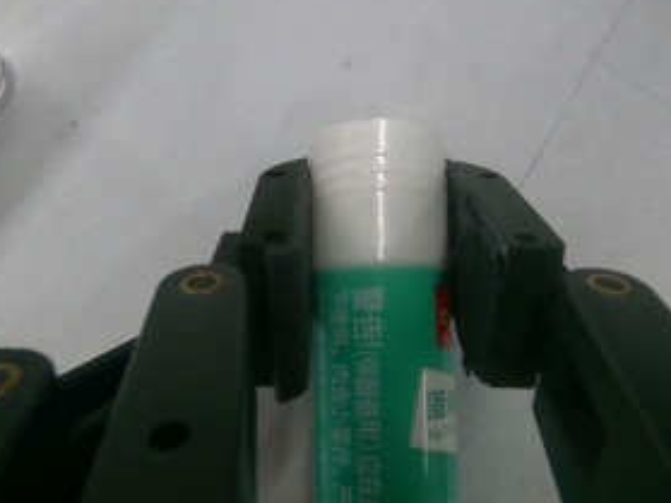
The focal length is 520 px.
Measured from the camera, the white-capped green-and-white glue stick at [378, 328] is 84 mm away.
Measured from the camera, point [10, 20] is 111 mm away.
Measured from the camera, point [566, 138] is 120 mm away.
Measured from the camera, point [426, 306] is 86 mm away.
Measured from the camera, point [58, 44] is 112 mm away.
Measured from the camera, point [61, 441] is 64 mm away.
